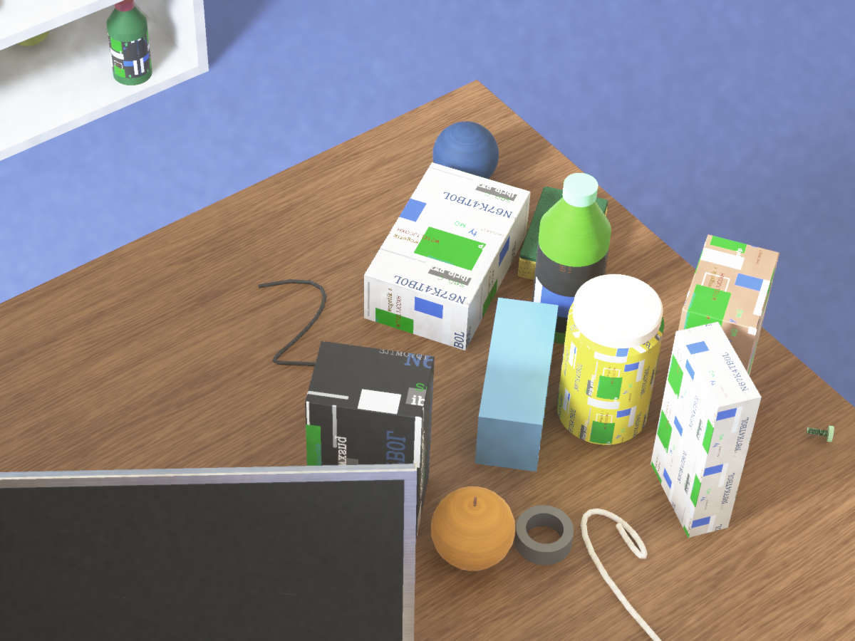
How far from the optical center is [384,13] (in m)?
2.997

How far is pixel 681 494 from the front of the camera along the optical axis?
154.2 centimetres

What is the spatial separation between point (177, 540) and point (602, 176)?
1.521 metres

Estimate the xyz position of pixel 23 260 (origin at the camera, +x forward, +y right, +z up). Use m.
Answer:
(2.592, -0.579, 0.086)

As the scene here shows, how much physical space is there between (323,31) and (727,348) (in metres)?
1.633

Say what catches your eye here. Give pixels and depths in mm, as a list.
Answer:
- box (704, 428): 1458 mm

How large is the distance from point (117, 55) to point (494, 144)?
1149 millimetres

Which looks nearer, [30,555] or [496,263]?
[30,555]

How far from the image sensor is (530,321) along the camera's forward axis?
1.625 m

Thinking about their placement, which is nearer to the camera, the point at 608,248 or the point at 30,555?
the point at 30,555

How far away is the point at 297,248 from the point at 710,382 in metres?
0.500

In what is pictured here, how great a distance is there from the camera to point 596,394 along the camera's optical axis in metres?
1.561

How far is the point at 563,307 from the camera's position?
165.9 centimetres

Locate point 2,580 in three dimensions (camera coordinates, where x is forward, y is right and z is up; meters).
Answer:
(1.356, -0.318, -0.195)

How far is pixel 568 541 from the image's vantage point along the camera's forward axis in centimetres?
152.0

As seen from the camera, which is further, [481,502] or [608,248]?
[608,248]

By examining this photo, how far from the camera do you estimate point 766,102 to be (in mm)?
2872

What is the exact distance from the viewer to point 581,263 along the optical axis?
1.616 metres
